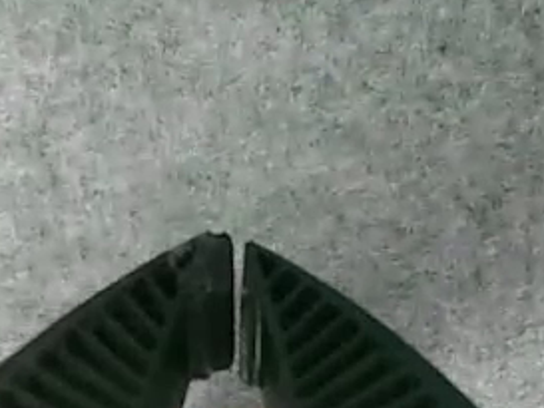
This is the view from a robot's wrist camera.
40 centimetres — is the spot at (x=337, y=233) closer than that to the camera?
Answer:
Yes
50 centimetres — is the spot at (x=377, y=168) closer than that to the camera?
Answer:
Yes
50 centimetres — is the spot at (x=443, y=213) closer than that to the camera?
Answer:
Yes
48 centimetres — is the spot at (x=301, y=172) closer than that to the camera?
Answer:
Yes
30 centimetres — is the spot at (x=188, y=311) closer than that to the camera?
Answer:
Yes
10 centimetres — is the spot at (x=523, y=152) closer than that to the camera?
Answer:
No
